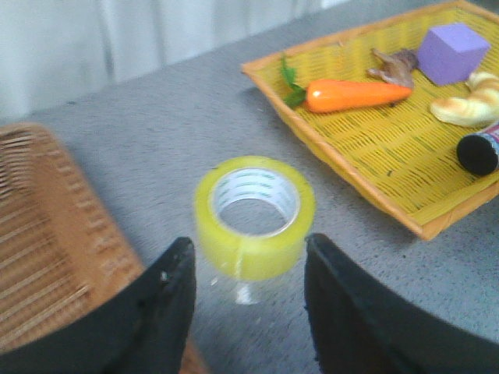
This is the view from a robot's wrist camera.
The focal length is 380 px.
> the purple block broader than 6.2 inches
Nope.
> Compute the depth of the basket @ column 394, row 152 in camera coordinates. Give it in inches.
18.1 inches.
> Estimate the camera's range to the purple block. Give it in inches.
20.3 inches.
